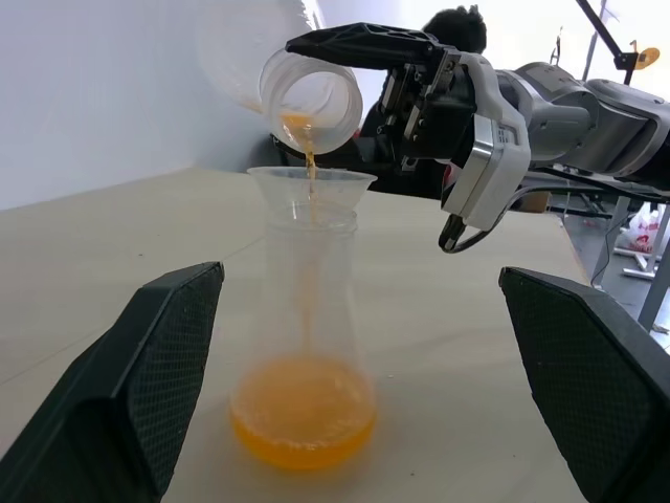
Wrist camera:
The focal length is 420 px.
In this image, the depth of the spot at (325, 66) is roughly 21.2 cm.
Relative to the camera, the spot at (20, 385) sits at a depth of 26.7 cm.
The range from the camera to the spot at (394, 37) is 20.2 cm.
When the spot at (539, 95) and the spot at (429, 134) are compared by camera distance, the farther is the spot at (539, 95).
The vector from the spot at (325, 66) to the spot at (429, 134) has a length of 6.6 cm.
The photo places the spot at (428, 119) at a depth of 19.6 cm.
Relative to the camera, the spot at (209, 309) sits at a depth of 9.3 cm.
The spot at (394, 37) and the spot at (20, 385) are 31.3 cm apart.
